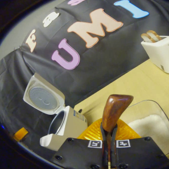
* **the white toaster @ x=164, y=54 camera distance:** 15 centimeters
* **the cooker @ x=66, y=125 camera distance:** 26 centimeters
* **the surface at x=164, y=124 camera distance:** 11 centimeters
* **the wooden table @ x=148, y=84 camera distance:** 28 centimeters
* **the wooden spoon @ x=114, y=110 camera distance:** 8 centimeters
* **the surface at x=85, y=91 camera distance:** 81 centimeters
